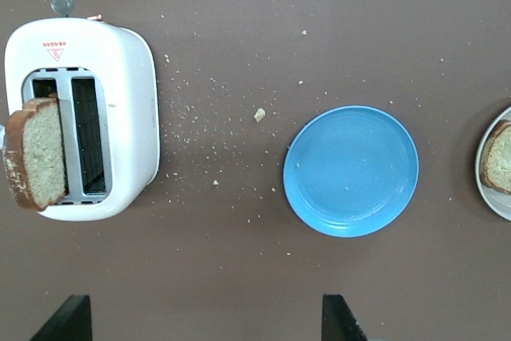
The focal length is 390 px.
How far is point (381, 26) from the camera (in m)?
0.552
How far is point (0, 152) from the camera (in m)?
0.590
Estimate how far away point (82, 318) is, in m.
0.143
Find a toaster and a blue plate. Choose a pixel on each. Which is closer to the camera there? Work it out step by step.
Toaster: pixel (91, 62), depth ≈ 40.5 cm
Blue plate: pixel (352, 161), depth ≈ 58.6 cm
Compare the depths: 40.5 < 58.6
Closer to the camera: toaster
